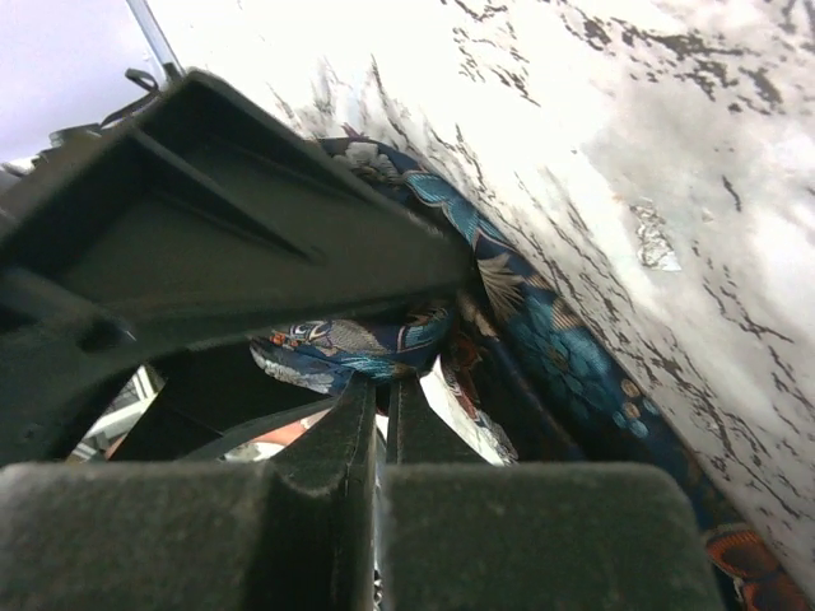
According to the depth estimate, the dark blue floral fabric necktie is 12.0 cm from the camera.
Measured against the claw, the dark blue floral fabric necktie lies right.
